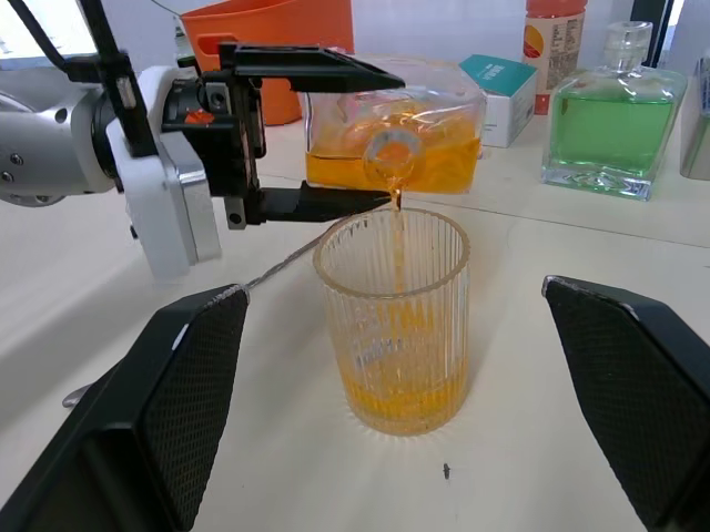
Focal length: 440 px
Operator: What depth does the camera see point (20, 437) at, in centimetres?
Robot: 24.0 centimetres
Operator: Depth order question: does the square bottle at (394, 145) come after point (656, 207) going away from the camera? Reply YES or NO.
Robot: NO
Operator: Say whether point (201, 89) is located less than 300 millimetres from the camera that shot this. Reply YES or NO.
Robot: YES
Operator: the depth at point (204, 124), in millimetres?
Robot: 182 millimetres
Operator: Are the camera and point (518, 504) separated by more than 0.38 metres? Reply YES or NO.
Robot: NO
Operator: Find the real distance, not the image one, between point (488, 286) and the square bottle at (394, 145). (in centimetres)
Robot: 13.4 centimetres
